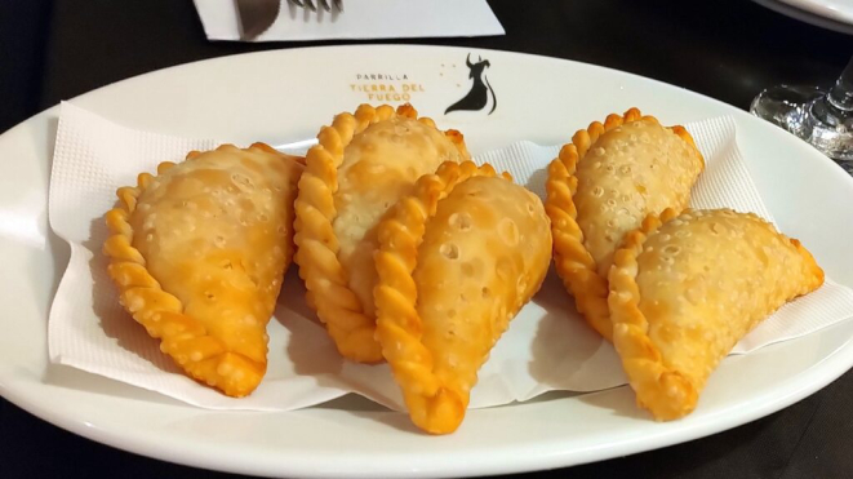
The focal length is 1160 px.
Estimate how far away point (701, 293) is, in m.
0.482
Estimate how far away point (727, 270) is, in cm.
49.2
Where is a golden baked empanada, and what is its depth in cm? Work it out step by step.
Location: (454, 283)
Edges: (416, 422), (488, 167)
Size in the image = sqrt((488 - 416)^2 + (422 - 167)^2) = 265 px
True size ≈ 10.5 cm
Distance from the camera = focal length * true size / size in the image = 1160 * 10.5 / 265 = 46.0 cm
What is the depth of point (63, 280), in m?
0.468
